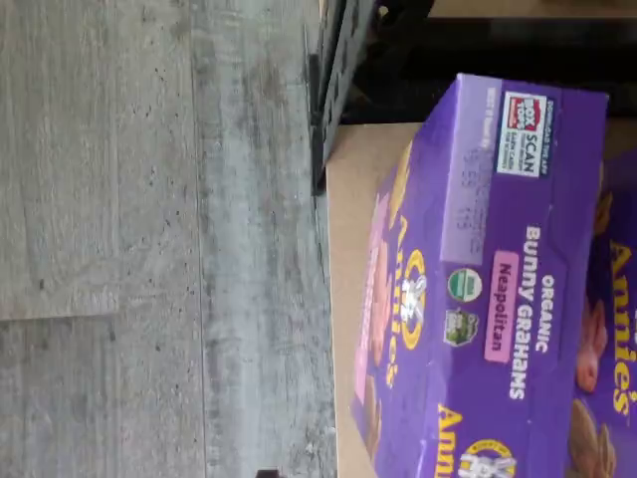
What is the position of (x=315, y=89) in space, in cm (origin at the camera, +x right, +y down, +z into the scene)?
(-0.9, -11.8, 44.1)

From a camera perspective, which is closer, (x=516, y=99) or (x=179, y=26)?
(x=516, y=99)

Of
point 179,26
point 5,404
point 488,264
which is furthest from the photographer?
point 179,26

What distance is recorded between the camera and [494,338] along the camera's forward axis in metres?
0.172

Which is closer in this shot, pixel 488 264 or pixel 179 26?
pixel 488 264

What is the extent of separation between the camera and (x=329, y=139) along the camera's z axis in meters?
0.343

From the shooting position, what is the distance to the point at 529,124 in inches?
7.06

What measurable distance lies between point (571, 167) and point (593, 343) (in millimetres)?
107

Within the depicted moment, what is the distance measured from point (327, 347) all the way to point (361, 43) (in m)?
0.275

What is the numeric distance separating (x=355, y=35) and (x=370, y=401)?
0.153m

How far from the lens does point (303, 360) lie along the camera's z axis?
43.8 cm

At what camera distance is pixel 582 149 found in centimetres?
18.0

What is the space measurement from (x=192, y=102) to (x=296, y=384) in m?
0.223

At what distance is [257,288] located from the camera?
44.0cm

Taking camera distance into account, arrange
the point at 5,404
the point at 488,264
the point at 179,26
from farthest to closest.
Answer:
the point at 179,26 > the point at 5,404 > the point at 488,264

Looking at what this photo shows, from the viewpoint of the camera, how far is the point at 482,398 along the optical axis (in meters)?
0.171

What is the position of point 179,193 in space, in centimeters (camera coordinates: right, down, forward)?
(-10.9, -4.1, 44.2)

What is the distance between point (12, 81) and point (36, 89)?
1.8 centimetres

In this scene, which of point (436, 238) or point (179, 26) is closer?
point (436, 238)

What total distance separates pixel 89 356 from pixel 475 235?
1.098 ft

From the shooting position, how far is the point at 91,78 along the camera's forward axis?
445mm

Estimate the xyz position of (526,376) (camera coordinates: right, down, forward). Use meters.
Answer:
(0.057, 0.036, 0.172)

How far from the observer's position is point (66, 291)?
0.427 metres
